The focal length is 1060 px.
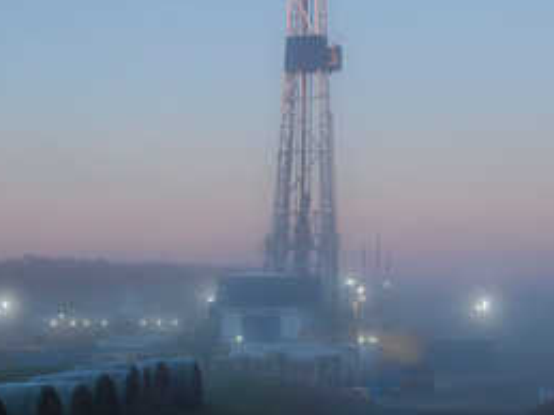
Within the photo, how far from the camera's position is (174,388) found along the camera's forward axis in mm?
28960

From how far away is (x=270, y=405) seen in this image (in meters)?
36.7

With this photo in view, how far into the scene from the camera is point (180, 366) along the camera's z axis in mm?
29847

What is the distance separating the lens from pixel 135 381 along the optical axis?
2476 cm

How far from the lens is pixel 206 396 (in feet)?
121

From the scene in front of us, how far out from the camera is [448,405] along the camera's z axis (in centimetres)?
7395

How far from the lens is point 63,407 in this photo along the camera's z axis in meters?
19.0

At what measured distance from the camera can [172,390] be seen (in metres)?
28.8

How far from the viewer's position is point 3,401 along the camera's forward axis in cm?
1734

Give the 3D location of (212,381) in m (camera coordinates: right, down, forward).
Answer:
(-2.80, 7.63, 46.94)
